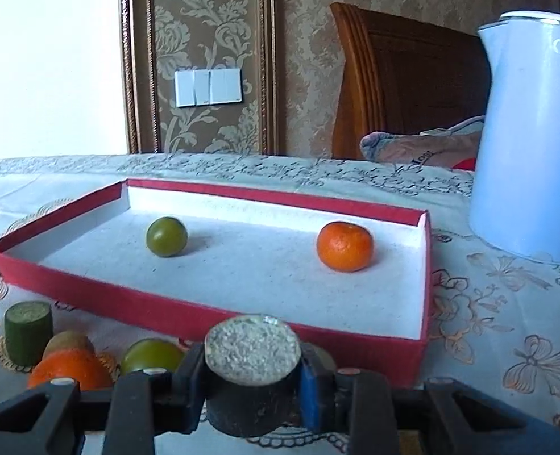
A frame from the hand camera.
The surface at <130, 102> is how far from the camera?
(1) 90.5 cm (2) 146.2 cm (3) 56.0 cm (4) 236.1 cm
(1) 90.5 cm
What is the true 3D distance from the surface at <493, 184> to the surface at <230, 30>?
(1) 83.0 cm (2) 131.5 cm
(1) 83.0 cm
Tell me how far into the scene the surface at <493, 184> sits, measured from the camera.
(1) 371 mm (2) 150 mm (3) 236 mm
(1) 371 mm
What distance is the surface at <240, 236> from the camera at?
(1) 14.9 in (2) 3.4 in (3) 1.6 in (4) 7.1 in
(1) 14.9 in
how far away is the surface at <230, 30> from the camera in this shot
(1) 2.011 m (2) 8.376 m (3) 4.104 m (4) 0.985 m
(4) 0.985 m
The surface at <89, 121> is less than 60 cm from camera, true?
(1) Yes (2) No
(2) No
